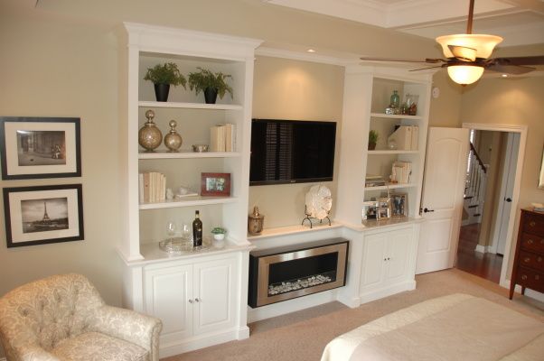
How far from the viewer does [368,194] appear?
5.01 meters

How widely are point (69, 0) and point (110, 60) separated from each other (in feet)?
1.86

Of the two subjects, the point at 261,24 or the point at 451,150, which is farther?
the point at 451,150

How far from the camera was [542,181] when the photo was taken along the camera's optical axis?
4891mm

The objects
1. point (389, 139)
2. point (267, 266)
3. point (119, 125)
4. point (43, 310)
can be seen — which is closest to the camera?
point (43, 310)

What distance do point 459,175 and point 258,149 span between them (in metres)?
3.11

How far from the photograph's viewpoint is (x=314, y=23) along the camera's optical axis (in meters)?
3.74

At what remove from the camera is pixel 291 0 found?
11.5 ft

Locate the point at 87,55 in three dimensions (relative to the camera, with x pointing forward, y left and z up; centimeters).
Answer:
(318, 136, 92)

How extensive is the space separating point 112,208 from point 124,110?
81 cm

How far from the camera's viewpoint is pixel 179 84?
3.48 meters

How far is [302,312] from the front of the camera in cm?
443

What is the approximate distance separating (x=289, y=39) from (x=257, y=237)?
1.79 meters

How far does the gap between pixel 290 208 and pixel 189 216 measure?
43.2 inches

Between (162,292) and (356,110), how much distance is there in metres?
2.62

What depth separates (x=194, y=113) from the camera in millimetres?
3662

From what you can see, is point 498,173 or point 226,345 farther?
point 498,173

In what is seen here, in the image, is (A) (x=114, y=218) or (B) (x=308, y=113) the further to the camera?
(B) (x=308, y=113)

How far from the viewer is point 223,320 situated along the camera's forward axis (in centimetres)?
376

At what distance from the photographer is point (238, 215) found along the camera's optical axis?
3.74 metres

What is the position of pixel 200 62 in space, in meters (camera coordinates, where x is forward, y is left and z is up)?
(3.59, 0.60, 0.98)

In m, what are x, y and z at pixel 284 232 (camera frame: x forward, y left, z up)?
(4.20, -0.12, -0.51)

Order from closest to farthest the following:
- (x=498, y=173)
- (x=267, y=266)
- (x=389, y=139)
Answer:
(x=267, y=266) → (x=389, y=139) → (x=498, y=173)
